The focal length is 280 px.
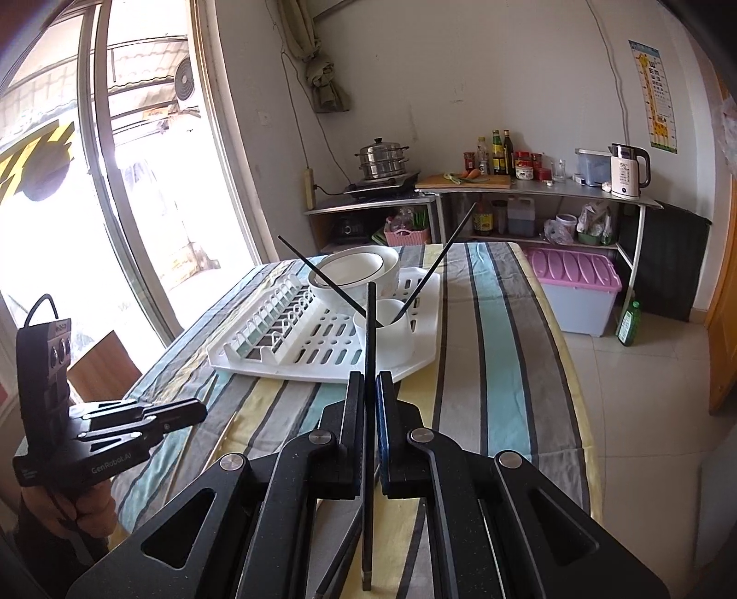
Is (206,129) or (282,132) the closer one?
(206,129)

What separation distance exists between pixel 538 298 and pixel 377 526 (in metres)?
0.403

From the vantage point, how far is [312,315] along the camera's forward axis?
1.645 ft

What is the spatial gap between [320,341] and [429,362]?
0.178 metres

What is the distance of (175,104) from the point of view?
1.911 meters

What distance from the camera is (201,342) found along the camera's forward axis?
52.1 centimetres

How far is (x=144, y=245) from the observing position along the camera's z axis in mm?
850

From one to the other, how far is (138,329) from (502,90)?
216.1cm

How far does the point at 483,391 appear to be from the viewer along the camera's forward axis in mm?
294

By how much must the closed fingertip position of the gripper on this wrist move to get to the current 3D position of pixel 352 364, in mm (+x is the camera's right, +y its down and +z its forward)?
(-20, 36, 239)

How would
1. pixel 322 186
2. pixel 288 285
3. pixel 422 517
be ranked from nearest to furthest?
pixel 422 517 < pixel 288 285 < pixel 322 186

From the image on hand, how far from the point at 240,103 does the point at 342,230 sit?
93.7 cm

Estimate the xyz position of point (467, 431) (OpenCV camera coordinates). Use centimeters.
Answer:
(10.2, 12.4, 25.7)

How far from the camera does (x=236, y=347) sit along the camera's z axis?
1.457 feet

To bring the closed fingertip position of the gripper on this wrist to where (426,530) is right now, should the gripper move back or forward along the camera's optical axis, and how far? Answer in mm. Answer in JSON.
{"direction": "forward", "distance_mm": 52}

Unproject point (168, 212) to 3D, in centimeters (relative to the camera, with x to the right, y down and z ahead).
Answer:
(-205.5, -100.9, 229.1)

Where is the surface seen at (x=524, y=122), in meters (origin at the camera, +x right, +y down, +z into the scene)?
(0.854, -1.012, 1.108)

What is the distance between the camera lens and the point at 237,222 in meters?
1.327

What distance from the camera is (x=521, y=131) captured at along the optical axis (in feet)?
3.761

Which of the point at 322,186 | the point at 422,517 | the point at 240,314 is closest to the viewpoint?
the point at 422,517

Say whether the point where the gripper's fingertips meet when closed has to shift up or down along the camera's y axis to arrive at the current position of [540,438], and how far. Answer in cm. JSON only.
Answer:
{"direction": "down", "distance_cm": 9.2}

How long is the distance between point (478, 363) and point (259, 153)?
1.366 metres

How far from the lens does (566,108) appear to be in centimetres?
93.3

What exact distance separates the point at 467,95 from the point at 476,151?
1.149ft

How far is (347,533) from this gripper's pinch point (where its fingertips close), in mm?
172

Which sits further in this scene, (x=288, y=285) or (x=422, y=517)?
(x=288, y=285)

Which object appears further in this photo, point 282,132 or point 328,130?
point 328,130
